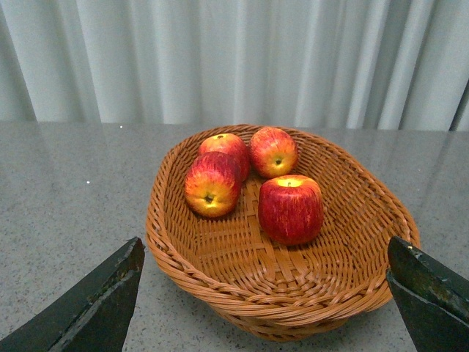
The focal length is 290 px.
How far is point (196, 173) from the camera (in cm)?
31.5
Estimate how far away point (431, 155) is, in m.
0.55
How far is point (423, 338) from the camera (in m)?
0.08
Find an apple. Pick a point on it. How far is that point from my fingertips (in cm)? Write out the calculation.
Where the fingertips would meet: at (260, 242), depth ≈ 10.2 cm
Apple: at (290, 209), depth ≈ 26.9 cm
Forward = object depth − fingertip depth = 26.9 − 10.2 = 16.7 cm
Right of the fingertips ≈ 4.3 cm
Down from the fingertips ≈ 0.5 cm
Total distance = √(forward² + right² + down²) = √(16.7² + 4.3² + 0.5²) = 17.3 cm
